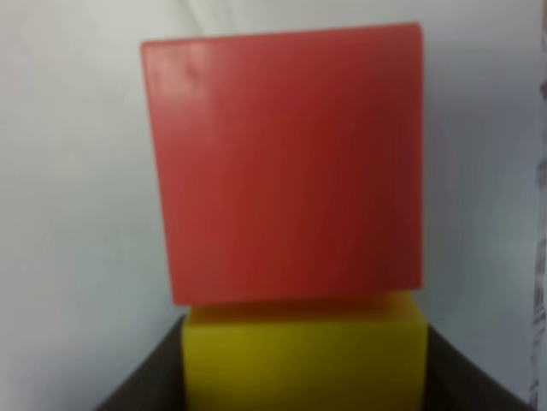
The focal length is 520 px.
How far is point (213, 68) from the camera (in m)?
0.075
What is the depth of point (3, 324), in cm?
11.9
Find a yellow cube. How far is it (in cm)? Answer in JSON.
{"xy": [303, 355], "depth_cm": 9.1}
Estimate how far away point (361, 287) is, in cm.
8.3
